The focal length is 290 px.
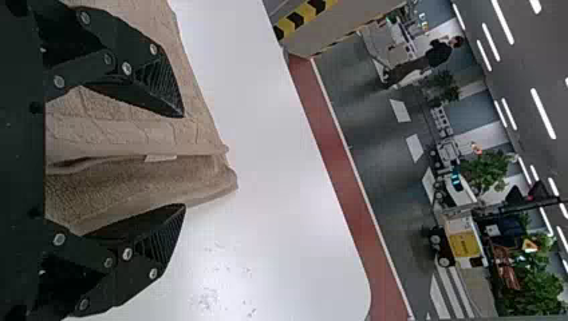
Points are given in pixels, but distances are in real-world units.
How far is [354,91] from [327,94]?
43.64 inches

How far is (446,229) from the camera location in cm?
462.1

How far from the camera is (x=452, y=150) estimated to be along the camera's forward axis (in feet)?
27.89

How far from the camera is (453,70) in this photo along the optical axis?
11.72 meters

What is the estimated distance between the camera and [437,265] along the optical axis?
4.60 m

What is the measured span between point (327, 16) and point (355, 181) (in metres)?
1.65

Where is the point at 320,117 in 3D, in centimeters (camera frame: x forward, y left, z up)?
(292.5, -32.6, 42.5)

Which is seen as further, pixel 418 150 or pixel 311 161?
pixel 418 150

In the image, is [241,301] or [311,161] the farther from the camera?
[311,161]

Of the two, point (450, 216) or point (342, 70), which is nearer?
point (342, 70)

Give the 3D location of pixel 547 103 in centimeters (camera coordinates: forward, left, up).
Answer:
(604.9, -543.1, 117.0)

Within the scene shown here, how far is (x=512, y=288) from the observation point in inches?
318.64

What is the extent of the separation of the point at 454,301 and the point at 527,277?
18.904 ft

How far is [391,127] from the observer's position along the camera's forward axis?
216.38 inches

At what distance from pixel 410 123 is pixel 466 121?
5.93 m

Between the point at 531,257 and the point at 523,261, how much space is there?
274 mm

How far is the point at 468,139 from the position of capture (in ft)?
38.45

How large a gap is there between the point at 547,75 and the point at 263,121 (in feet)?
23.70

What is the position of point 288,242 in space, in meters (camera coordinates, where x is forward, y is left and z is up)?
(0.358, 0.000, -0.103)

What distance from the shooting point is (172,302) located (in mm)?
220

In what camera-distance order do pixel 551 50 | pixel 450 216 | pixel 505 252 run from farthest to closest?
pixel 505 252 > pixel 450 216 > pixel 551 50

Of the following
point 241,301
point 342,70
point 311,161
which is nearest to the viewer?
point 241,301

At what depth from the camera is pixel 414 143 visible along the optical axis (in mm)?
6957
